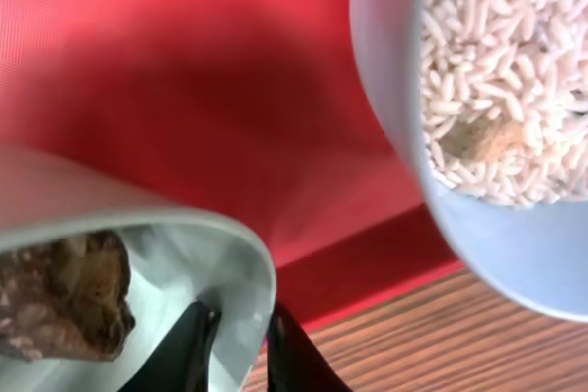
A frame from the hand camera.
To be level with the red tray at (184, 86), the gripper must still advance 1.7cm.
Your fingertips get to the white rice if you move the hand 5.4cm right, 6.8cm up and 0.6cm forward.
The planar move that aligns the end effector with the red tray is 1.2cm left and 5.6cm up.
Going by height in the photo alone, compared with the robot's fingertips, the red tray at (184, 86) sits higher.
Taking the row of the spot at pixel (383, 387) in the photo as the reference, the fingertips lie above it.
